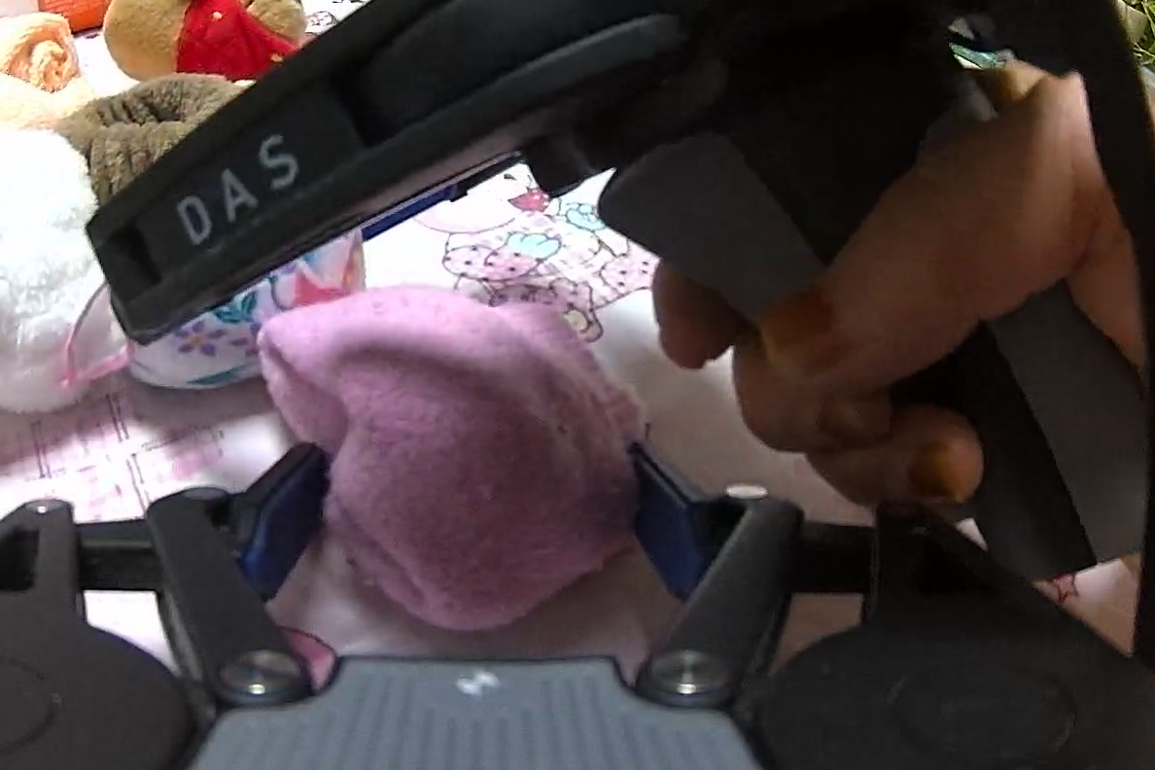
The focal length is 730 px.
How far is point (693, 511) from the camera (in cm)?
10.2
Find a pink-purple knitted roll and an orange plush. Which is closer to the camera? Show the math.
Pink-purple knitted roll: at (477, 434), depth ≈ 11.5 cm
Orange plush: at (175, 17), depth ≈ 28.3 cm
Comparison: 11.5 < 28.3
Closer: pink-purple knitted roll
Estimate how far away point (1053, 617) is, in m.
0.05
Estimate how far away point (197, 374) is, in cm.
16.7
